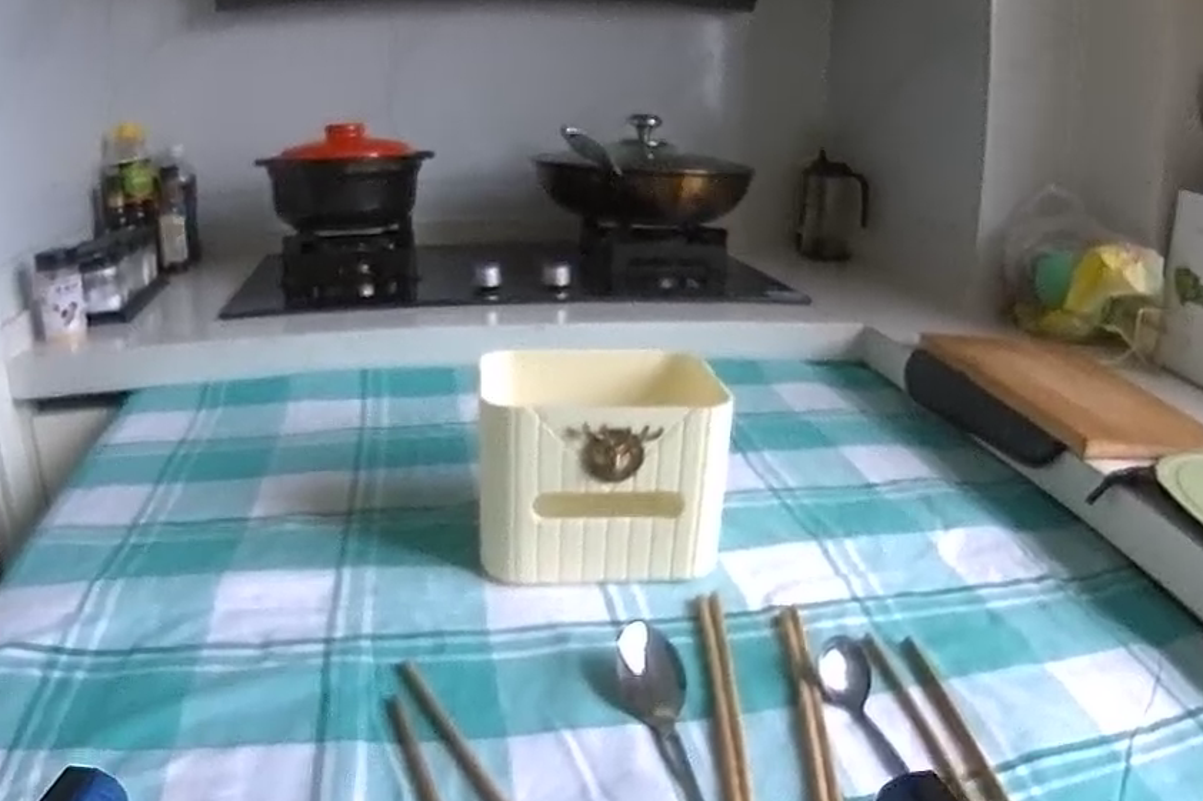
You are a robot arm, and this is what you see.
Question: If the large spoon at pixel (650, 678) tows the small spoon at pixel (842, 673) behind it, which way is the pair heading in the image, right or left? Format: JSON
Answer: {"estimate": "left"}

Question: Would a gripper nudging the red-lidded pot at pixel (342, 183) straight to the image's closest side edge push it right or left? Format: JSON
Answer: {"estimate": "left"}

